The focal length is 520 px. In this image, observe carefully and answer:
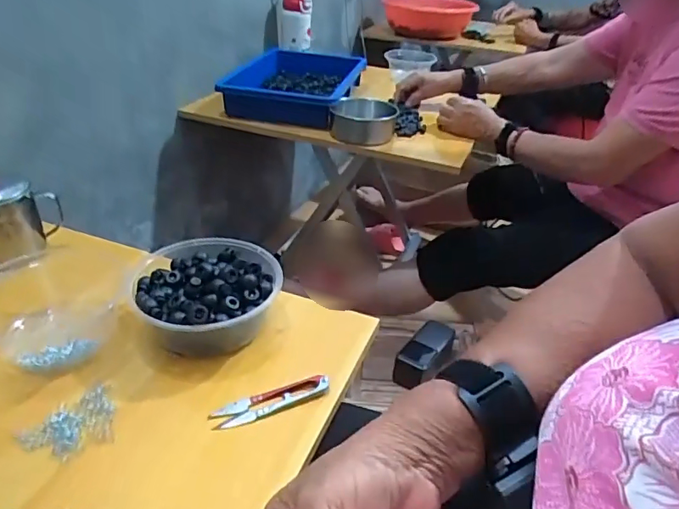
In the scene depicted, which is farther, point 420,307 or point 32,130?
point 420,307

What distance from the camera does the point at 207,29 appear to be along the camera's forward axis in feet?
3.691

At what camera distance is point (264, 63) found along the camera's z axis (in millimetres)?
1239

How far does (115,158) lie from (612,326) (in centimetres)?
81.6

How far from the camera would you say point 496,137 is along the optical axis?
102.2 cm

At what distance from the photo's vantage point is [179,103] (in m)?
1.056

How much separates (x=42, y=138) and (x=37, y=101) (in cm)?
5.8

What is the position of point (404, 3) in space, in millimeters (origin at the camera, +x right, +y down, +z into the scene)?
(215, -831, 1731)

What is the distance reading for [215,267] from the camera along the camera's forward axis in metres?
0.503

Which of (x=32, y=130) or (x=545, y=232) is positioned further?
(x=545, y=232)

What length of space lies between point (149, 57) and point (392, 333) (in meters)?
0.664

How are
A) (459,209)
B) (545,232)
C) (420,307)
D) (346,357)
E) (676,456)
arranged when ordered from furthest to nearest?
(459,209) > (420,307) > (545,232) > (346,357) > (676,456)

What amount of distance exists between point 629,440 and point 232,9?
1.152 meters

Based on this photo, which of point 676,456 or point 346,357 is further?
point 346,357

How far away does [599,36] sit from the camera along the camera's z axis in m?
1.022

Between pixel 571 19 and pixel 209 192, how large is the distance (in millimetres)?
1576

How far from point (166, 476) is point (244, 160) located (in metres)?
1.092

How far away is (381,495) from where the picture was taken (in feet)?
0.873

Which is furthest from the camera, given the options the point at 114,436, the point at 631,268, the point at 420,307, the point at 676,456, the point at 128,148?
the point at 420,307

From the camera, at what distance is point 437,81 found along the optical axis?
44.92 inches

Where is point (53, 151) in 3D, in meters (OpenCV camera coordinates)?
(-0.432, -0.156, 0.788)

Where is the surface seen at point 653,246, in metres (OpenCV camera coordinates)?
(0.193, -0.005, 0.320)

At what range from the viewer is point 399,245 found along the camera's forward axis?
5.174 feet
